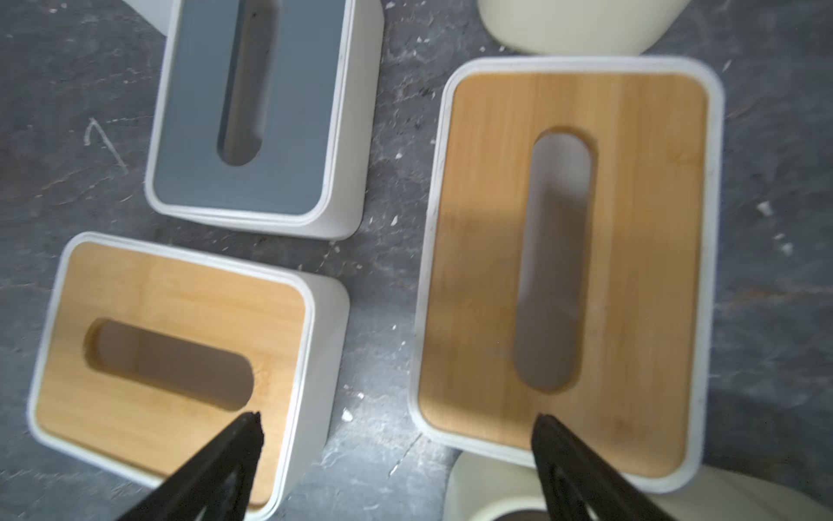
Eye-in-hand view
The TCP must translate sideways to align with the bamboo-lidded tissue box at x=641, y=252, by 110 mm to the right.
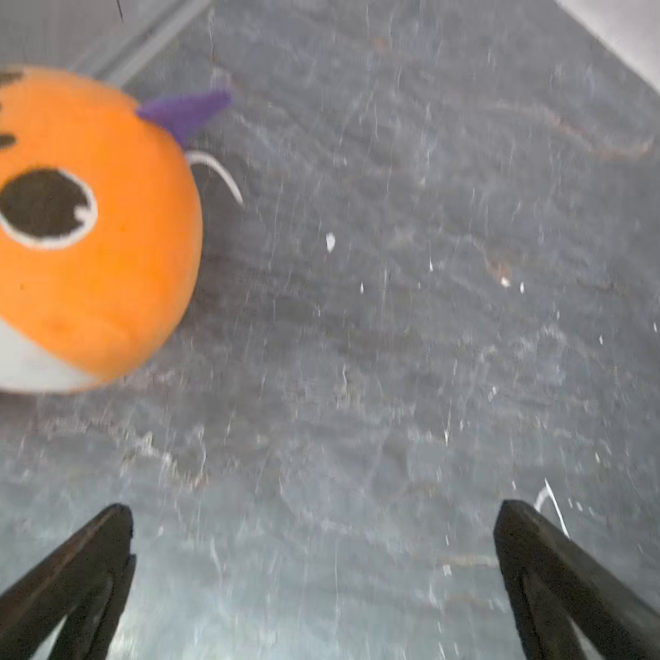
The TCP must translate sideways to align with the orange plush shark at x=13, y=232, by 83 mm to the left.
